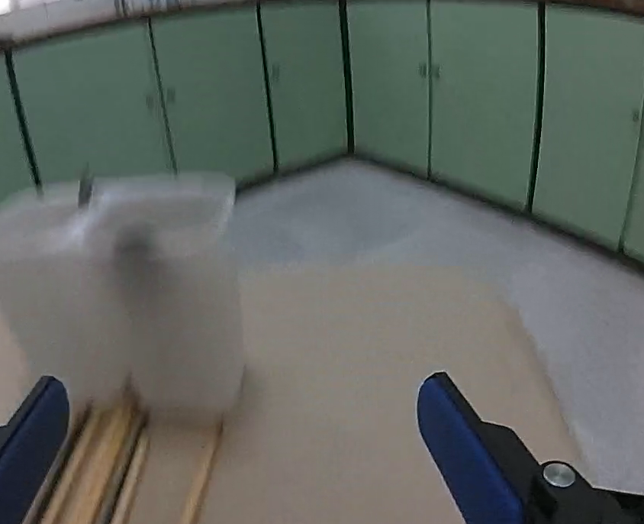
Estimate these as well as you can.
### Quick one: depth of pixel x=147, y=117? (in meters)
1.47

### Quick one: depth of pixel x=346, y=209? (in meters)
1.71

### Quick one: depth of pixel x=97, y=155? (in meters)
1.41

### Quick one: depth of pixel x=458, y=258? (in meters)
1.39

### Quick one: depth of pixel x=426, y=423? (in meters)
0.11

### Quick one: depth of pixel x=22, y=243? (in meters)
0.24

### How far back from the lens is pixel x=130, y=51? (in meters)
1.33

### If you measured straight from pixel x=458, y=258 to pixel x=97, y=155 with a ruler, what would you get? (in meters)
1.21

